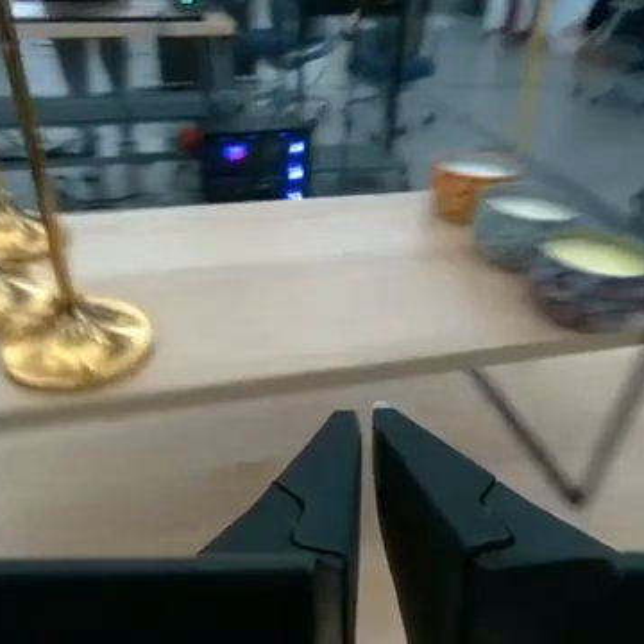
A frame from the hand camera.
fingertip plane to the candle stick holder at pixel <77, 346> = 15.2 centimeters.
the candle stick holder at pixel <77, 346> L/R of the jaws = Left.
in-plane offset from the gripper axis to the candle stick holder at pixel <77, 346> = 11.7 centimeters left and 4.3 centimeters down.
